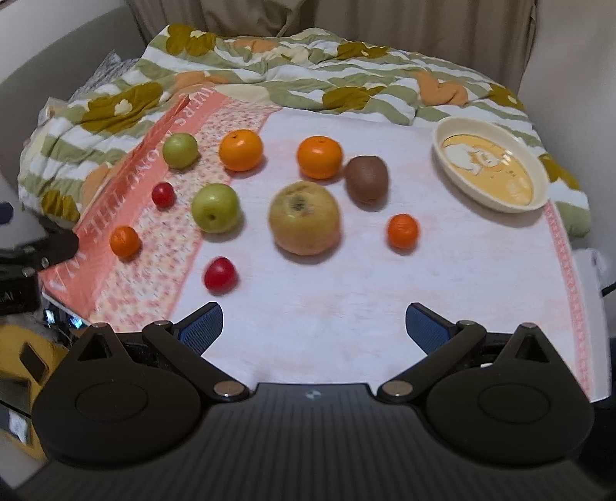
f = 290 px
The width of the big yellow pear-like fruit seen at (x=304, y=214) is 6.5cm.
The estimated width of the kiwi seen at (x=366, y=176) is 4.9cm.
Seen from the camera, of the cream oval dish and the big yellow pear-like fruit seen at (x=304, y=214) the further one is the cream oval dish.
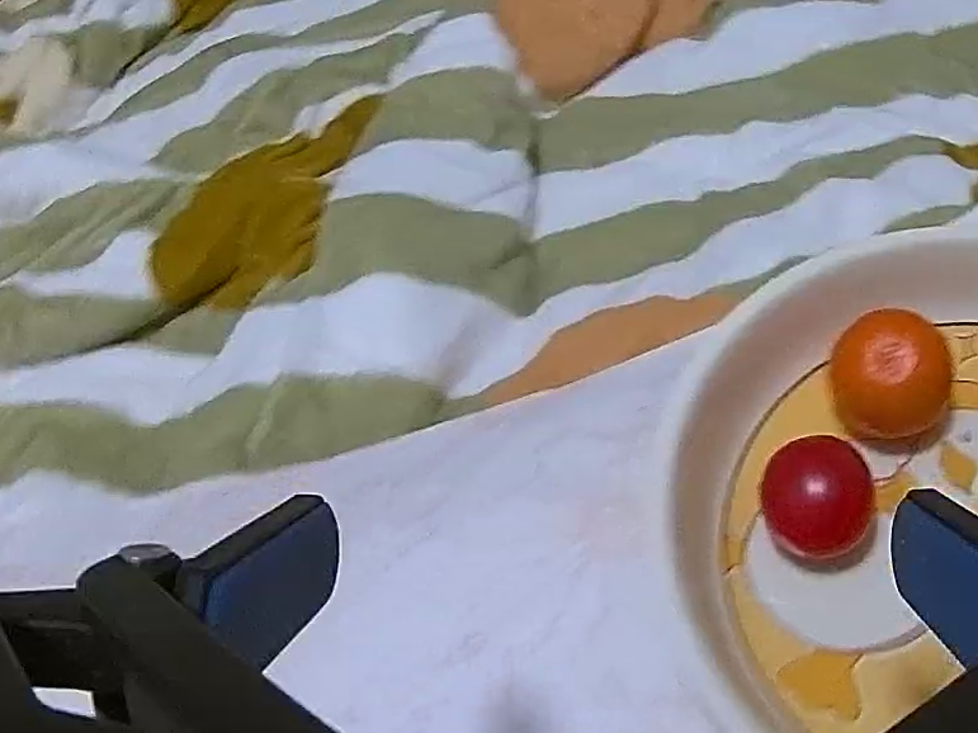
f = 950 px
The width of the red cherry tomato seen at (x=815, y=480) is 2.9cm.
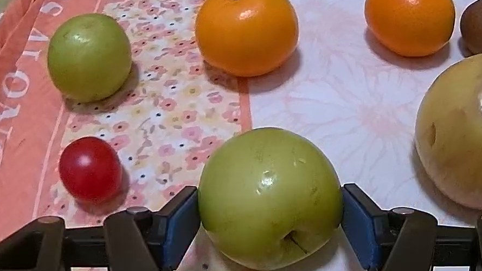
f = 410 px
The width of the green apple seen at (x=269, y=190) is 4.9cm.
